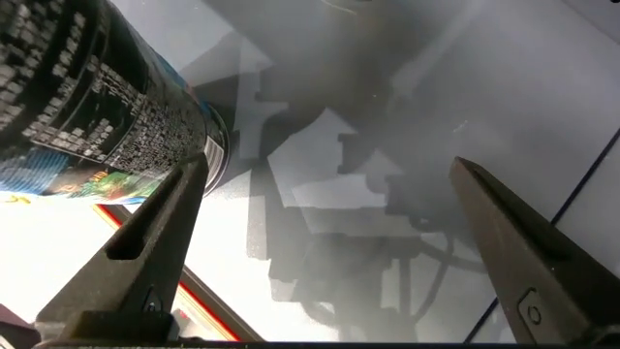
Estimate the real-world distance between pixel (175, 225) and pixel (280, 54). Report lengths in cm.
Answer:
14.5 cm
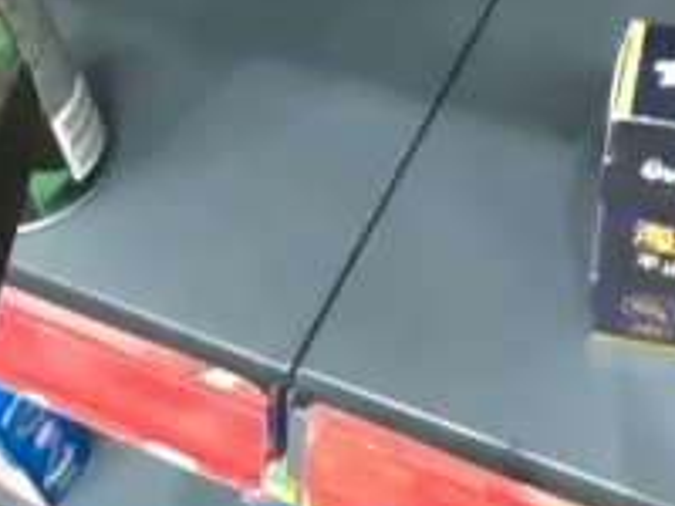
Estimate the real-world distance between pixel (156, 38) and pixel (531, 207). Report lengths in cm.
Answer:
17.1 cm
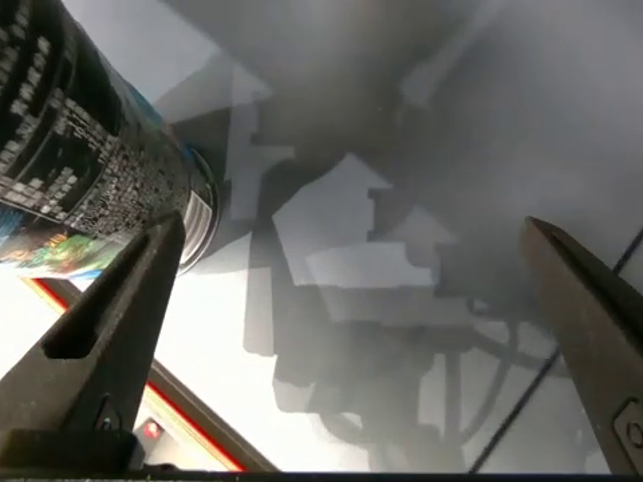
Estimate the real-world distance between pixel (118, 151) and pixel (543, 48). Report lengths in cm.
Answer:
21.2 cm
